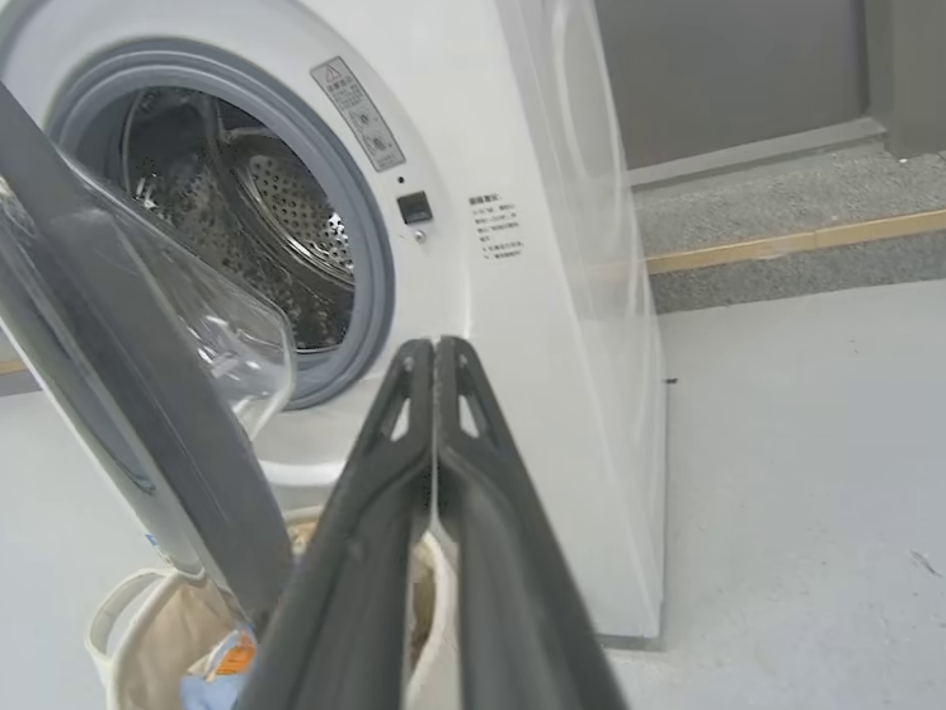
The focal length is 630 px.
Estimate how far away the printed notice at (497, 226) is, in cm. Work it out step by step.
Real size ≈ 4.5 cm
Edges: (490, 194), (504, 257)
Apparent size = √((504 - 490)² + (257 - 194)²) = 65 px
Distance from the camera = focal length × real size / apparent size = 630 × 4.5 / 65 = 43.6 cm
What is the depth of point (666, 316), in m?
1.093
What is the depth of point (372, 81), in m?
0.422
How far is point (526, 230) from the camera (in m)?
0.422
